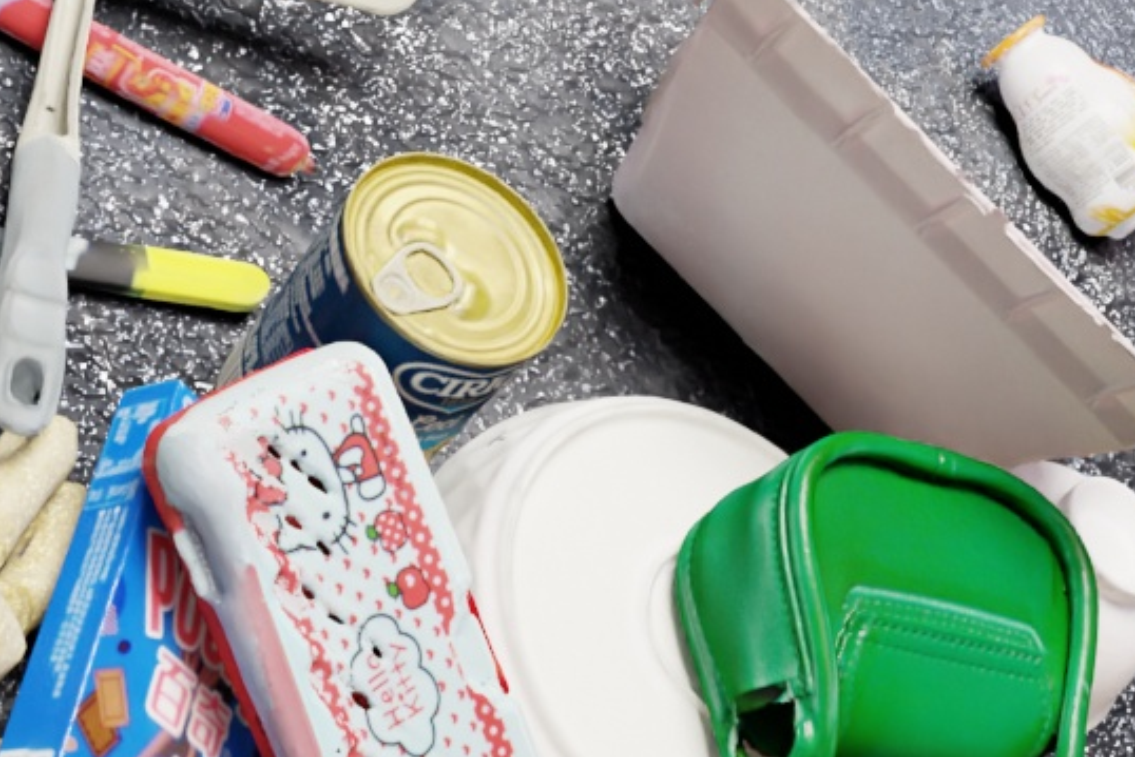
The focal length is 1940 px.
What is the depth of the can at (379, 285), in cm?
61.7
